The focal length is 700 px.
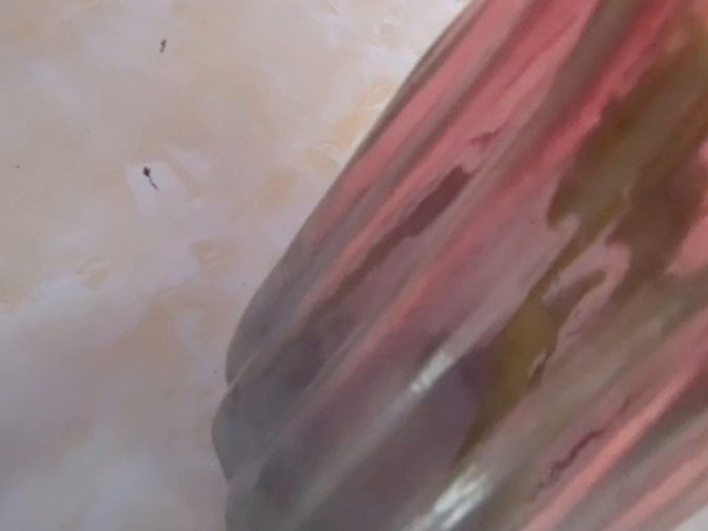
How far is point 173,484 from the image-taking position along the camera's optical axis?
0.197 metres

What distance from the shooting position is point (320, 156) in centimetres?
24.6

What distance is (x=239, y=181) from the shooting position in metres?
0.236

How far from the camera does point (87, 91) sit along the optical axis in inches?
9.44

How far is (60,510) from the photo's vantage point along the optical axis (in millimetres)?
192

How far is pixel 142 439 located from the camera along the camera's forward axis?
20.1 cm

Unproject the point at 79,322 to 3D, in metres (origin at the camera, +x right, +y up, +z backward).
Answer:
(-0.067, -0.013, -0.211)

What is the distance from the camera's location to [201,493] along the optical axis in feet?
0.648

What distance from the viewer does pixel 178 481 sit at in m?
0.198

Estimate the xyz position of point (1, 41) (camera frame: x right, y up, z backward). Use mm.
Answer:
(-100, 64, -242)

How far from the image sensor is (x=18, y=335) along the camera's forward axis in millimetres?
207
